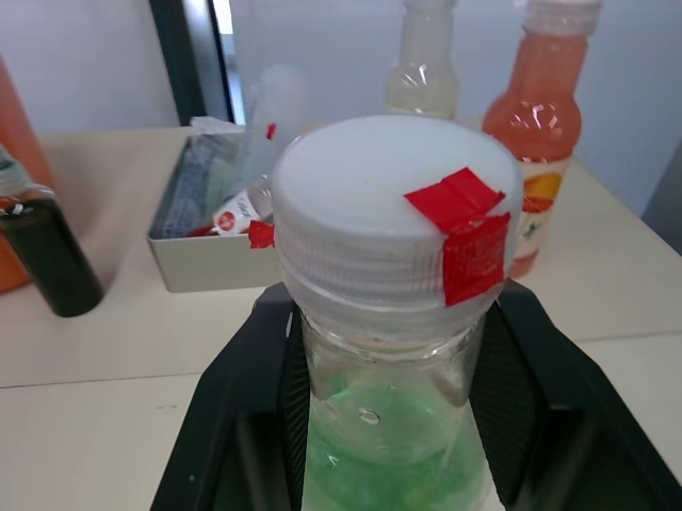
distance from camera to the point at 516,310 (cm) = 7
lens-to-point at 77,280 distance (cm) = 31
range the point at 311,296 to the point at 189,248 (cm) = 26
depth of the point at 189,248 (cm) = 30
